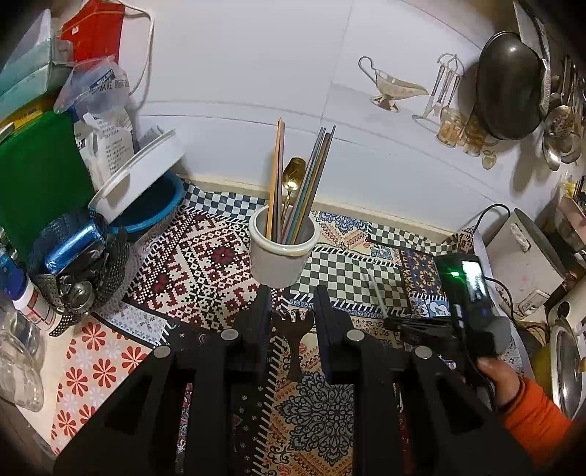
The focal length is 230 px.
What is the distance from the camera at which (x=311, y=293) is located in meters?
0.333

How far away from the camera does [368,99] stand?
0.309 m

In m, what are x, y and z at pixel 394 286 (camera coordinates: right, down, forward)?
(0.182, 0.091, 0.373)

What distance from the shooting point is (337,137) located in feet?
1.193

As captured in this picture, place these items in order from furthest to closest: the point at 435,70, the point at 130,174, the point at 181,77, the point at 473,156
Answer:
the point at 473,156 > the point at 181,77 > the point at 435,70 > the point at 130,174

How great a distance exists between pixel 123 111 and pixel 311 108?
1.099ft

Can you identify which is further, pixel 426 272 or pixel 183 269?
pixel 426 272

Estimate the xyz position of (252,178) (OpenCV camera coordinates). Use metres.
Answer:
(-0.081, -0.113, 0.430)

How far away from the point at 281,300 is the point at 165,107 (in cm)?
40.4

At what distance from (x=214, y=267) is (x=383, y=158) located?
0.352 meters

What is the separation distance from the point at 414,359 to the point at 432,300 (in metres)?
0.385

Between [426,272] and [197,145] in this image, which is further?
[426,272]

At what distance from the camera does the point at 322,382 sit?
236mm

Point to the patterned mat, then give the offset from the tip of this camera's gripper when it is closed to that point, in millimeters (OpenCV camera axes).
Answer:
(205, 264), offset (-137, 9, 200)

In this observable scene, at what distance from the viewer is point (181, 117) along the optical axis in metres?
0.341

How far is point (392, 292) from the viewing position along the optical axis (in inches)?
14.17

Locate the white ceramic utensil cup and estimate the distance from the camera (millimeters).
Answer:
(282, 253), 264 millimeters

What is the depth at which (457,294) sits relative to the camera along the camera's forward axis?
0.562 ft

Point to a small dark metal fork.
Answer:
[294, 342]

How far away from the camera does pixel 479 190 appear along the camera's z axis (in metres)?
0.392
